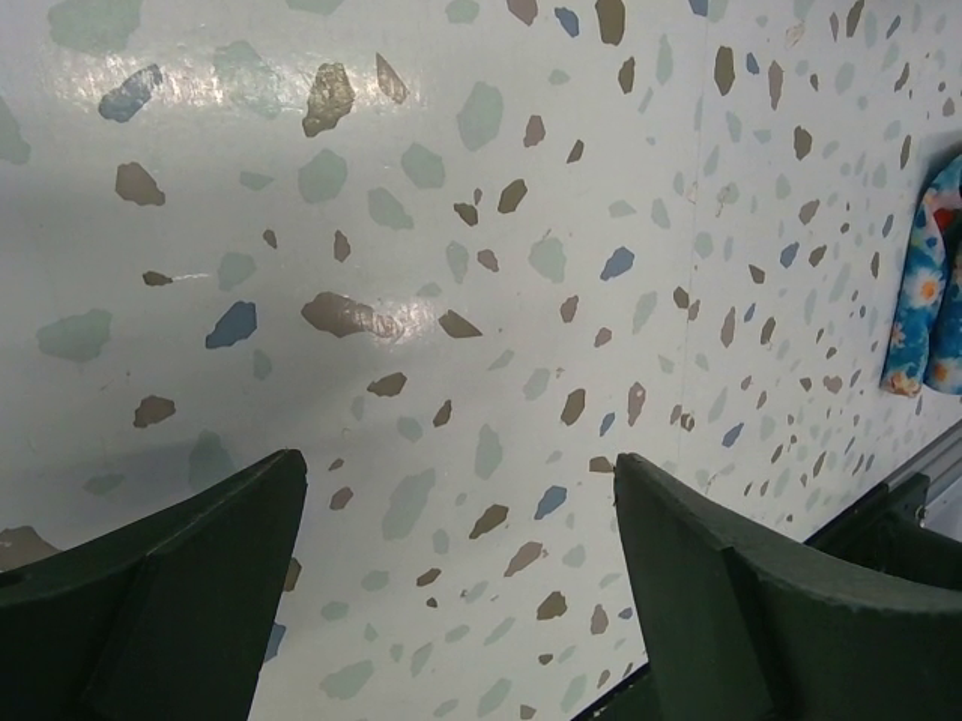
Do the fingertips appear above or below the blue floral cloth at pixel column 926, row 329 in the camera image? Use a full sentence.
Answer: In the camera image, the fingertips are below the blue floral cloth at pixel column 926, row 329.
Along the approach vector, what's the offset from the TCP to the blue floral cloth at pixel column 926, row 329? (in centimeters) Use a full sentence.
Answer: Measured along the approach axis, the fingertips are short of the blue floral cloth at pixel column 926, row 329 by 21.0 cm.
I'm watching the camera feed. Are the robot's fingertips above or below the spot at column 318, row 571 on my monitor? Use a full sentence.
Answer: The robot's fingertips appear above the spot at column 318, row 571 in the frame.
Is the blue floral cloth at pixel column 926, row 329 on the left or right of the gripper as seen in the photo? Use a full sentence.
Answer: With the gripper as reference, the blue floral cloth at pixel column 926, row 329 sits to the right.
